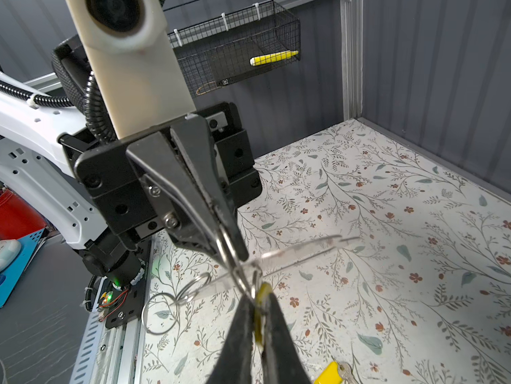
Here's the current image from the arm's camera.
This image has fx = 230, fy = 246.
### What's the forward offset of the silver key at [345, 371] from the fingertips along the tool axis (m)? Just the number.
0.101

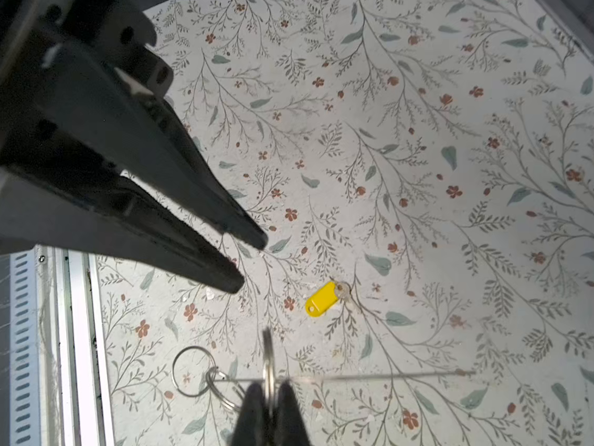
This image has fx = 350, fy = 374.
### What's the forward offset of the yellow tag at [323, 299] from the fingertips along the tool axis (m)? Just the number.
0.259

